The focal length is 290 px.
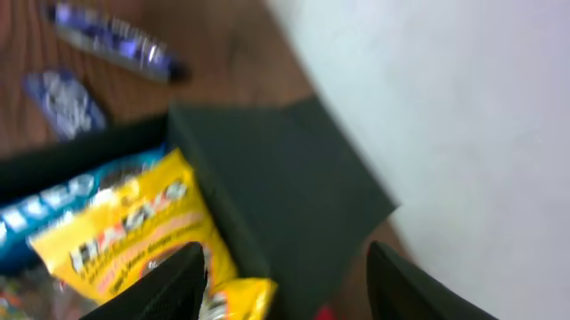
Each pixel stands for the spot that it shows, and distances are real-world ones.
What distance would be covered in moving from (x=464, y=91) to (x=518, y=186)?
109 mm

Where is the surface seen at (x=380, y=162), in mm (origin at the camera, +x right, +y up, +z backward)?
(138, -5, -405)

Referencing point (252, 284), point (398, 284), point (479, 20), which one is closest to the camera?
point (398, 284)

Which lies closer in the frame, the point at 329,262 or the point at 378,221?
the point at 329,262

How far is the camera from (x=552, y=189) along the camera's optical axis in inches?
10.37

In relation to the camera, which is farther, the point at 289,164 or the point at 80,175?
the point at 289,164

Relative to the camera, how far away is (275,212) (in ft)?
0.876

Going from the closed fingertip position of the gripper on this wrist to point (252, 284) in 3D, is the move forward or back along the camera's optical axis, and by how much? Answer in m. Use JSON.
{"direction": "forward", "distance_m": 0.116}

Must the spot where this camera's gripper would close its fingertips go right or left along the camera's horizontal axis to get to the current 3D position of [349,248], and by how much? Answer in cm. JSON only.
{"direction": "right", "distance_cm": 7.9}

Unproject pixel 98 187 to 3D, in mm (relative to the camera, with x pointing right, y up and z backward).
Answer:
(-143, -22, -224)

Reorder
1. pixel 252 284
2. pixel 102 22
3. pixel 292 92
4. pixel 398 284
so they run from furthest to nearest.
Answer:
pixel 292 92, pixel 102 22, pixel 252 284, pixel 398 284

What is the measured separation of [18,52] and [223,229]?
282 millimetres

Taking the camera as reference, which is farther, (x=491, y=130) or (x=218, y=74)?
(x=218, y=74)

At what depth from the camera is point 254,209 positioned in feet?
0.811

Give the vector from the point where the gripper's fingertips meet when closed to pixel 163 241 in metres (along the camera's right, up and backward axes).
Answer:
(-0.087, -0.026, -0.117)

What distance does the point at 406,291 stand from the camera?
67 millimetres

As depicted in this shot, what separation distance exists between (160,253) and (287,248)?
102 millimetres

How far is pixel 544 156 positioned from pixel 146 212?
1.141 feet

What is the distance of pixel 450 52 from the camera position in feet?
1.008

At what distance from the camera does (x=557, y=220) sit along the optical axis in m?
0.266

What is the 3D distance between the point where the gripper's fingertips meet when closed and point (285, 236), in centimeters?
16.6

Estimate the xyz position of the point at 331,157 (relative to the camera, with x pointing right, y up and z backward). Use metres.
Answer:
(0.069, 0.001, -0.403)

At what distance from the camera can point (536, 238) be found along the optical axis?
0.282 meters

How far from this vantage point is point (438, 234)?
360 mm

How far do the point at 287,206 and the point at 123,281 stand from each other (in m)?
0.149

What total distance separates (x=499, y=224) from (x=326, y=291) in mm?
203

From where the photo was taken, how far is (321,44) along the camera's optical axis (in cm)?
44.1
